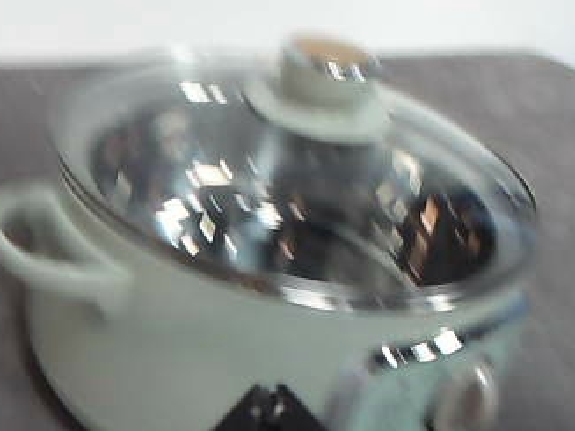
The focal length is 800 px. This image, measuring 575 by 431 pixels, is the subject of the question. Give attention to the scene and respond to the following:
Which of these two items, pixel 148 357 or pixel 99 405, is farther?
pixel 99 405

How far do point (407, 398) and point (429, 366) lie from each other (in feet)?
0.056

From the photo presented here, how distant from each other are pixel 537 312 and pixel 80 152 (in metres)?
0.371

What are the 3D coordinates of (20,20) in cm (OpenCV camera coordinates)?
(-24.5, -17.9, 73.8)

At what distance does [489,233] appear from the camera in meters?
0.415

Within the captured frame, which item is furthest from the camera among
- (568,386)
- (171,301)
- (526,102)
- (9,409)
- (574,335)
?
(526,102)

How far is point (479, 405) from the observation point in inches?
13.66

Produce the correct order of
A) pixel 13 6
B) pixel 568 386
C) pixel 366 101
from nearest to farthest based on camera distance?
1. pixel 366 101
2. pixel 568 386
3. pixel 13 6

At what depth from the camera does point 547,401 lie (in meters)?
0.499

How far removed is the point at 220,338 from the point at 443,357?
93 millimetres

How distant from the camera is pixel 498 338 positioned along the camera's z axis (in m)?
0.351

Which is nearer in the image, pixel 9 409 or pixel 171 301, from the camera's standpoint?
pixel 171 301

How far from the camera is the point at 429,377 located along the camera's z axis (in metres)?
0.328

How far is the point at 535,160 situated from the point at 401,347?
1.829 ft

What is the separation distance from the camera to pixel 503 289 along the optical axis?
0.345m

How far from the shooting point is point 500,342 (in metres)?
0.354

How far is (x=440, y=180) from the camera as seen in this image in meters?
0.466

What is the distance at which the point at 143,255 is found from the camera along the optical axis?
30.7cm

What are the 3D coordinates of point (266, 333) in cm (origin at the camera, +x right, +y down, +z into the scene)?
(-0.8, 4.5, 30.3)

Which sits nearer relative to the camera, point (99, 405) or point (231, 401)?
point (231, 401)

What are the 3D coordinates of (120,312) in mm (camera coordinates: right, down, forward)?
(-68, 39, 321)

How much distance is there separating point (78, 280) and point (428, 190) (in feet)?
0.780

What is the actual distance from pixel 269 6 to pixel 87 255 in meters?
0.616
